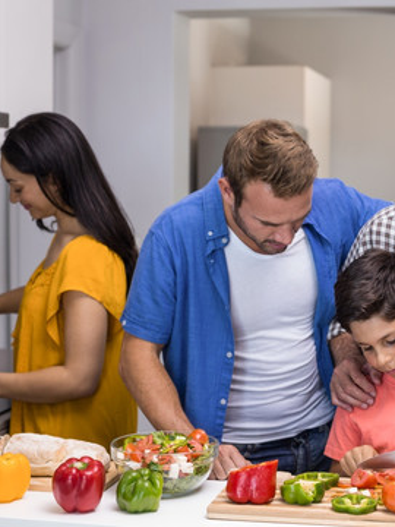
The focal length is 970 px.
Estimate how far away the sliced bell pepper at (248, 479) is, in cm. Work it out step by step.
Endpoints: (226, 482), (276, 482)
Physical size: about 8.7 cm
Size in the image = 276 - 226 = 50 px
Distance from the camera = focal length * physical size / size in the image = 970 * 8.7 / 50 = 168.8 cm
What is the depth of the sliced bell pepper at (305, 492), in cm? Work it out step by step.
Endpoints: (280, 487), (323, 495)
Physical size: about 7.6 cm
Size in the image = sqrt((323 - 280)^2 + (495 - 487)^2) = 44 px
Distance from the camera = focal length * physical size / size in the image = 970 * 7.6 / 44 = 167.5 cm
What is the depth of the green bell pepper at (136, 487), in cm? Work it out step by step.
Endpoints: (115, 490), (162, 490)
Physical size: about 8.0 cm
Size in the image = 162 - 115 = 47 px
Distance from the camera = focal length * physical size / size in the image = 970 * 8.0 / 47 = 165.1 cm
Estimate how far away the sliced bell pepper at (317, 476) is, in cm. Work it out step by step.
Endpoints: (295, 476), (338, 484)
Physical size: about 7.9 cm
Size in the image = sqrt((338 - 295)^2 + (484 - 476)^2) = 44 px
Distance from the camera = focal length * physical size / size in the image = 970 * 7.9 / 44 = 174.2 cm
